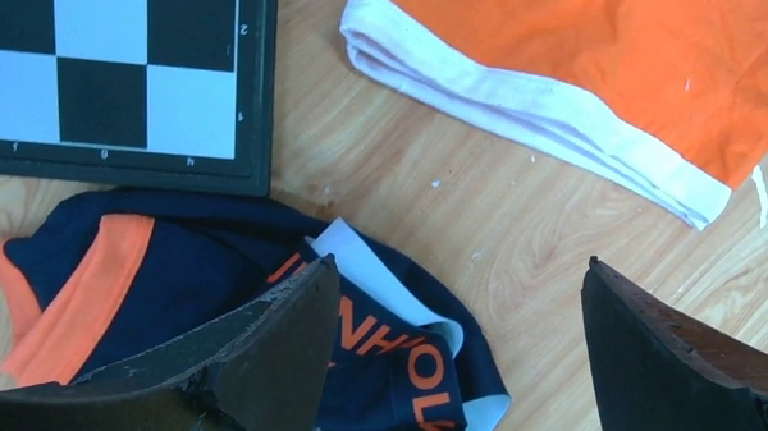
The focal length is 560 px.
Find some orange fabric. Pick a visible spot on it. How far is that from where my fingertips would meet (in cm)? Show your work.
Where the fingertips would meet: pixel (460, 271), depth ~ 14.9 cm
Orange fabric: pixel (46, 360), depth ~ 24.0 cm
Ahead = object depth - fingertip depth = 24.0 - 14.9 = 9.1 cm
Right of the fingertips ~ -18.2 cm
Down from the fingertips ~ 5.0 cm
Distance = sqrt(ahead**2 + right**2 + down**2) = sqrt(9.1**2 + (-18.2)**2 + 5.0**2) = 21.0 cm
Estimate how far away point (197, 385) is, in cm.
7.0
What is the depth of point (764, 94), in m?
0.260
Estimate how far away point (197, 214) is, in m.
0.236
